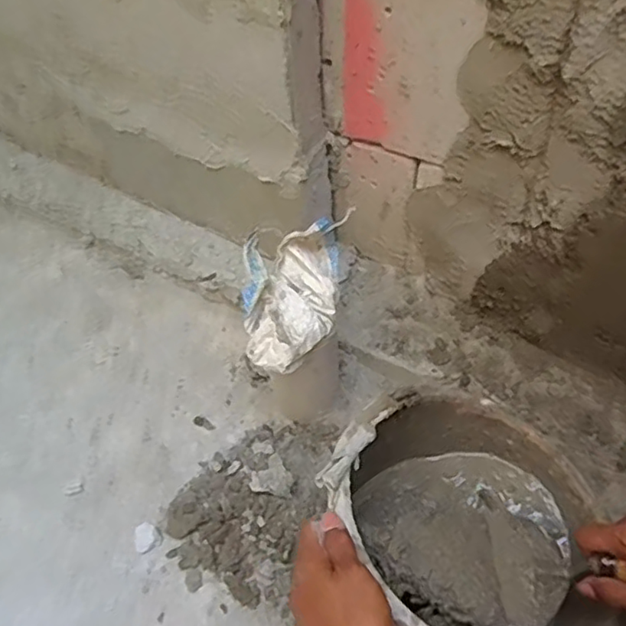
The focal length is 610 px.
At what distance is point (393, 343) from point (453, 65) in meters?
0.37

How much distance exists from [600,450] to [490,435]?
183mm

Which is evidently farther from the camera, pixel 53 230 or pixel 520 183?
pixel 53 230

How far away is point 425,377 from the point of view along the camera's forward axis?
81.2 cm

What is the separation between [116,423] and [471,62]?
0.63m

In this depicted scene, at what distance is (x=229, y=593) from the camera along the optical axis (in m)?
0.71

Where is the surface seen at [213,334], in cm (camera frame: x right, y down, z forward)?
(-14.9, 3.2, 92.1)

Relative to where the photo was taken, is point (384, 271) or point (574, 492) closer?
point (574, 492)

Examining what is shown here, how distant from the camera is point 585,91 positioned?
544 mm

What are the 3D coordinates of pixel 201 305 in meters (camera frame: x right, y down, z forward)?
(-0.173, -0.011, 0.954)

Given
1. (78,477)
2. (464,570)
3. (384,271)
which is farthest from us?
(384,271)

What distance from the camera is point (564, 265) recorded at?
0.69 metres

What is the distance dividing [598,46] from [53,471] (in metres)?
0.77

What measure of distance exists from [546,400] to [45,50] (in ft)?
2.63

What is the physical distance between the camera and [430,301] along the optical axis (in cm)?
86.7

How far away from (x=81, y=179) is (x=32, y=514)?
1.760 feet

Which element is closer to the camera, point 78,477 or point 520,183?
point 520,183

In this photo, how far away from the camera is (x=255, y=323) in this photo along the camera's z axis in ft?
2.19

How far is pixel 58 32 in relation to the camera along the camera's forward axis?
78.5 cm

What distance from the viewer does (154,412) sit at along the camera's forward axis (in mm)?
849

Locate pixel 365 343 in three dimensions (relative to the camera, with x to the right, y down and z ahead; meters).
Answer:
(0.073, 0.042, 0.849)

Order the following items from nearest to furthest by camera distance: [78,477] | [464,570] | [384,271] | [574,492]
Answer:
[464,570], [574,492], [78,477], [384,271]

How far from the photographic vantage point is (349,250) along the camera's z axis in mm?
897
